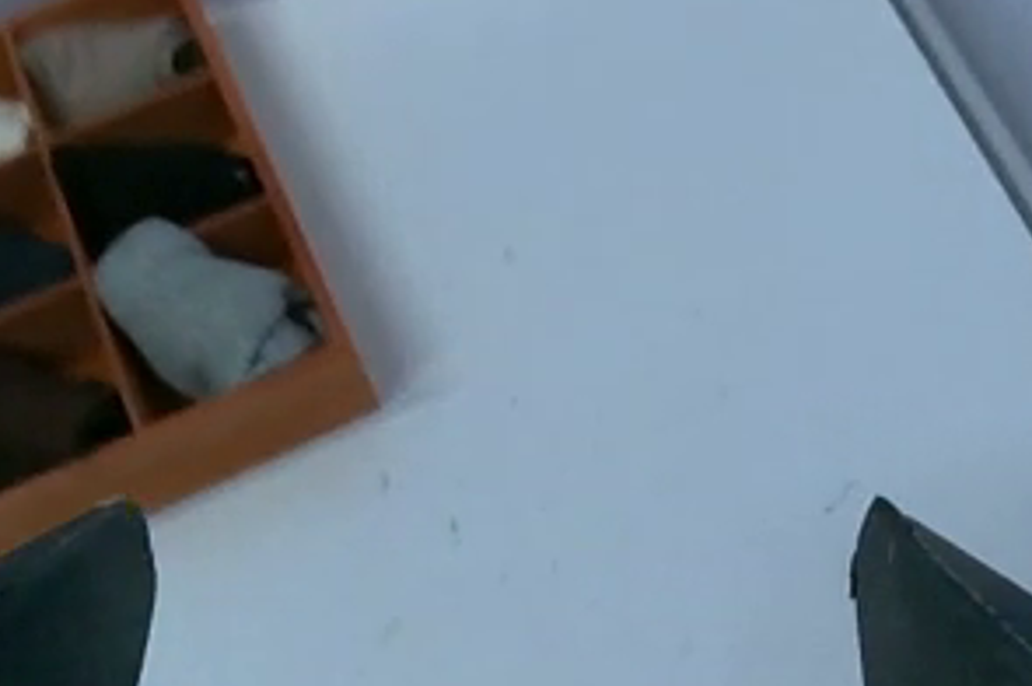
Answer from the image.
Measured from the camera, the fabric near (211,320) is 21 inches away.
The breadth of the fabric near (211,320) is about 2 inches.
